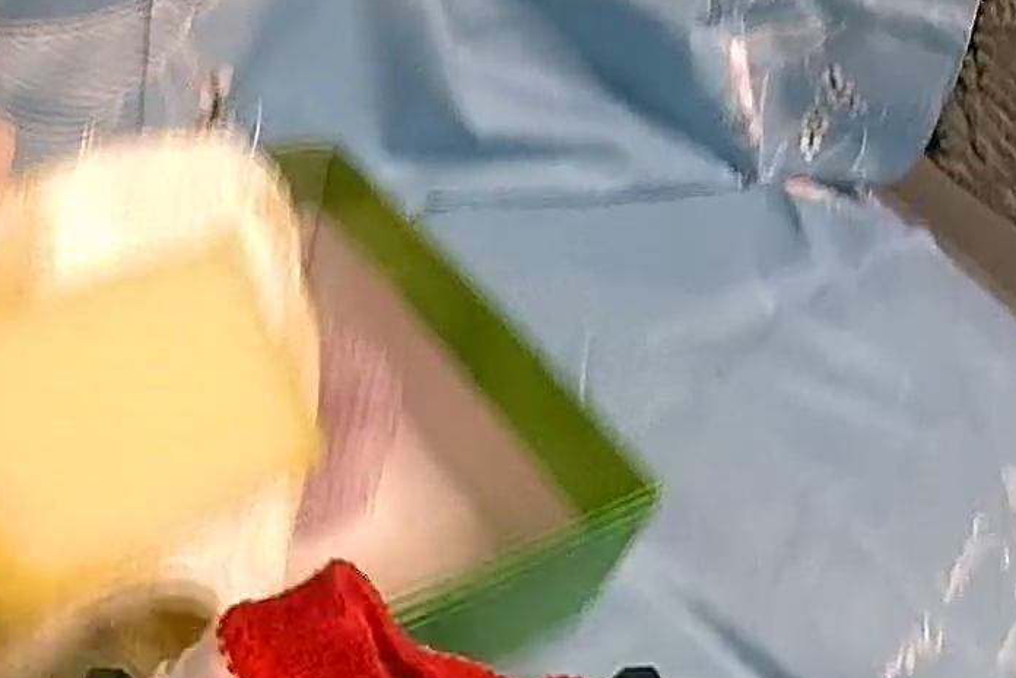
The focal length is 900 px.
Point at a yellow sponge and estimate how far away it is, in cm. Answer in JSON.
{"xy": [75, 431], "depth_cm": 18.0}
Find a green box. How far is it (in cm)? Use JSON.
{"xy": [505, 510], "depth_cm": 31.0}
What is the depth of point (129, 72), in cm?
30.6
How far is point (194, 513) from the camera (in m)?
0.192
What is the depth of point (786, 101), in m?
0.618
